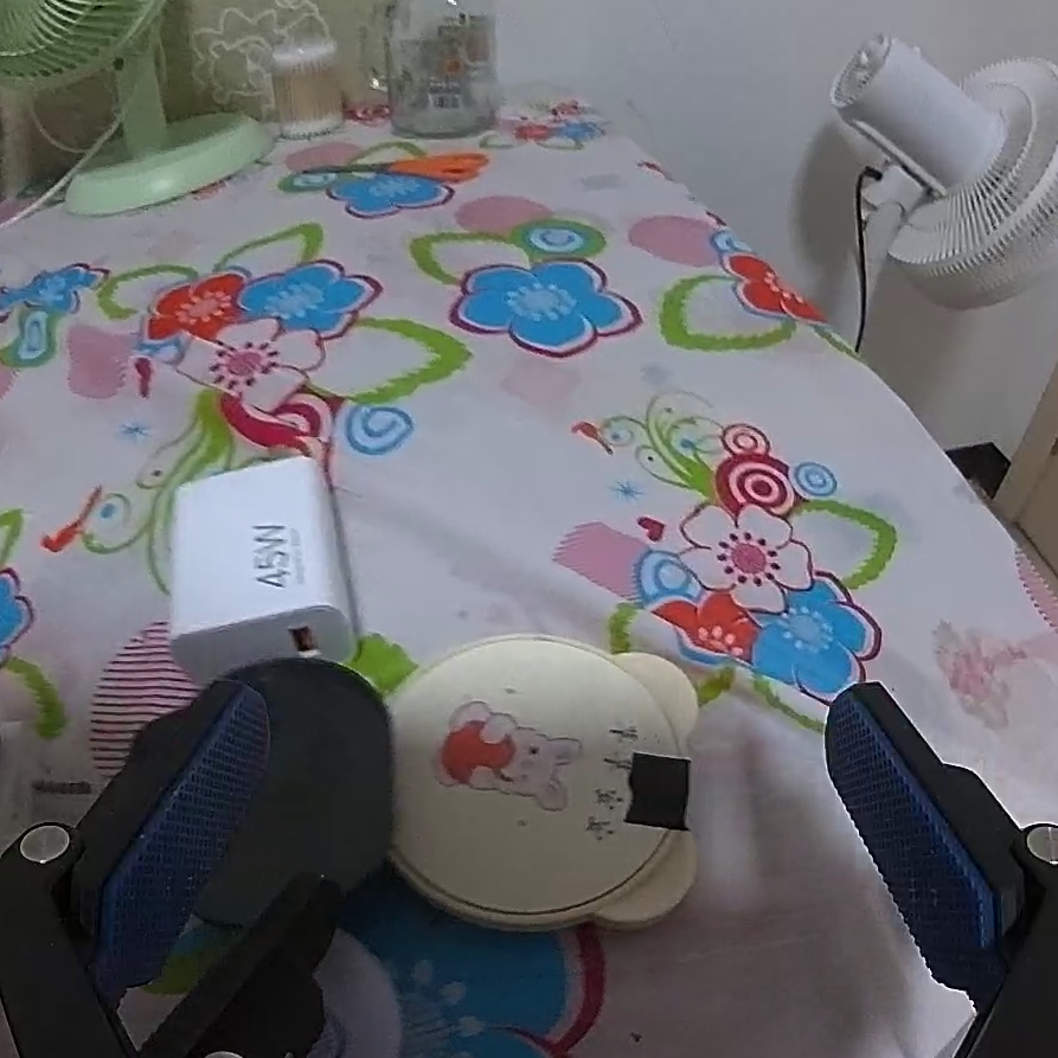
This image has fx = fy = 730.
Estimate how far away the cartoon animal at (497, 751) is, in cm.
16.3
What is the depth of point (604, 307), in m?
0.310
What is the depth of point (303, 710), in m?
0.147
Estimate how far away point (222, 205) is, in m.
0.414
